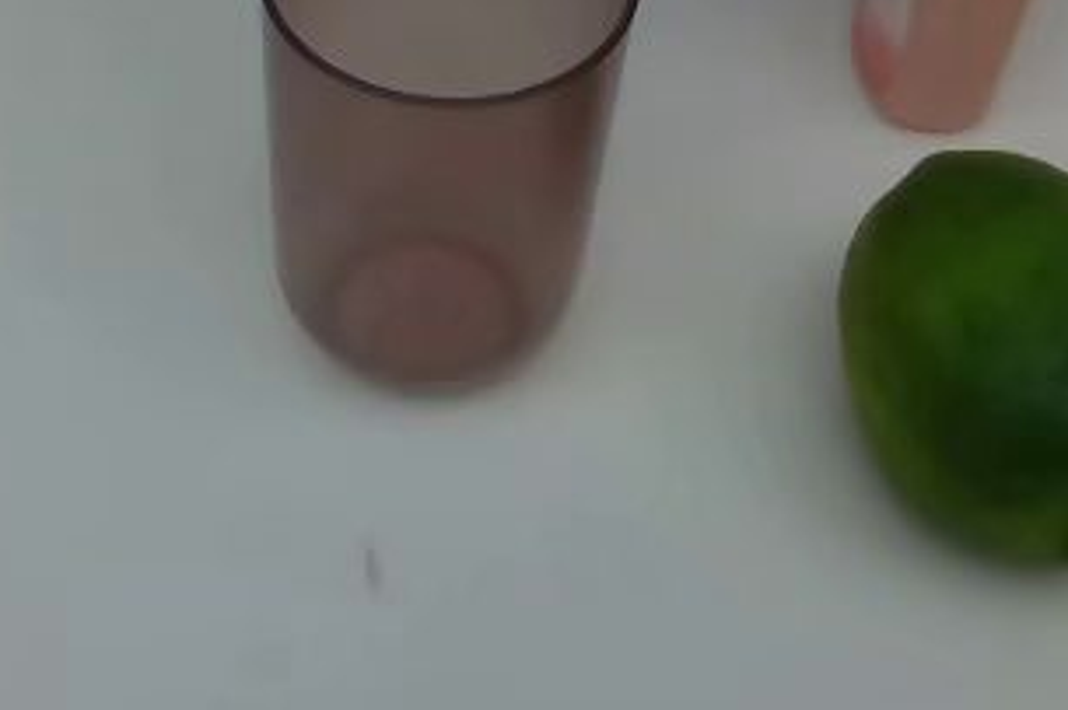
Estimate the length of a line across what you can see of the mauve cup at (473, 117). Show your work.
Real size: about 6.5 cm
Opposite edges: (271, 117), (607, 117)
Size in pixels = 607 - 271 = 336 px
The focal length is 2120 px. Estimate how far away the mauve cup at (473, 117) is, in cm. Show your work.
Depth = focal length * real size / size in pixels = 2120 * 6.5 / 336 = 41.0 cm
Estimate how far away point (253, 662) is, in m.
0.423
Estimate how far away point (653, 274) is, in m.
0.487
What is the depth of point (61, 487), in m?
0.450
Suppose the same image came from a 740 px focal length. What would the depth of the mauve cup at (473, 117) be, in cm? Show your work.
Depth = focal length * real size / size in pixels = 740 * 6.5 / 336 = 14.3 cm
